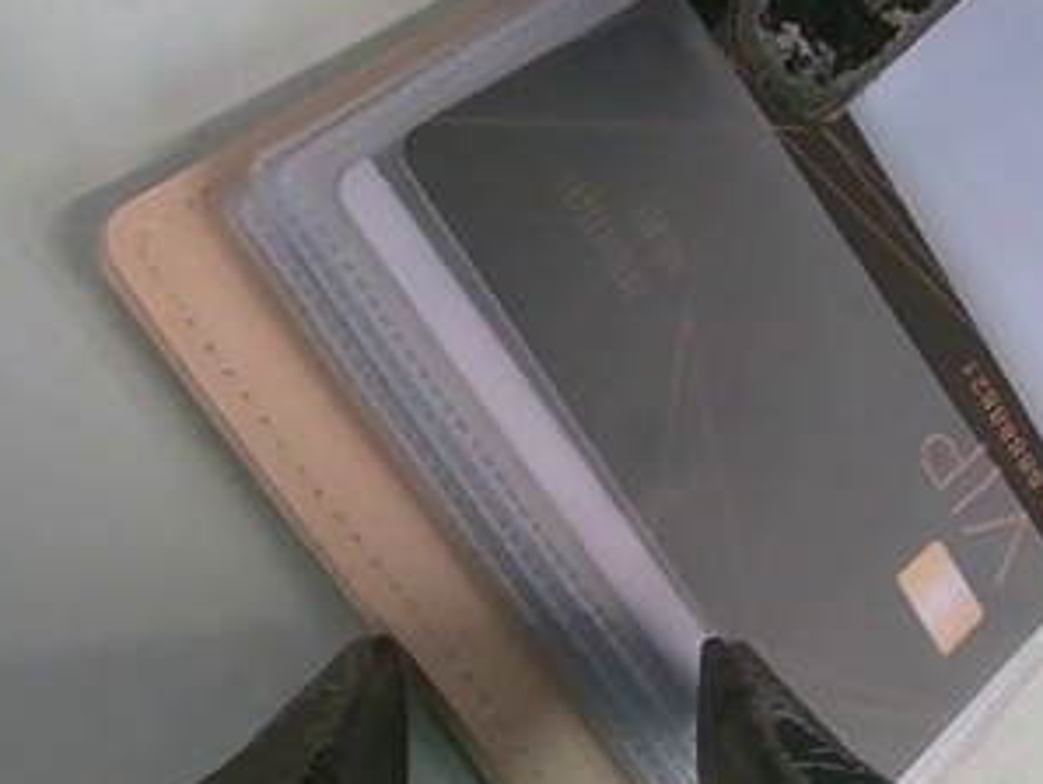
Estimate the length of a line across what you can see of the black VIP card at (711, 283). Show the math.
Physical span ~ 8.6 cm
Edges: (553, 56), (987, 679)
Apparent span = sqrt((987 - 553)**2 + (679 - 56)**2) = 759 px
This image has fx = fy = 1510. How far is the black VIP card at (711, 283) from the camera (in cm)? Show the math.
Depth = focal length * physical span / apparent span = 1510 * 8.6 / 759 = 17.1 cm
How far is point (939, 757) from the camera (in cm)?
17.0
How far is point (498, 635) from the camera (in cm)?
15.1
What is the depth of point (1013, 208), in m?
0.190
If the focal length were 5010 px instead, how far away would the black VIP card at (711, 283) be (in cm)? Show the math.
Depth = focal length * physical span / apparent span = 5010 * 8.6 / 759 = 56.8 cm
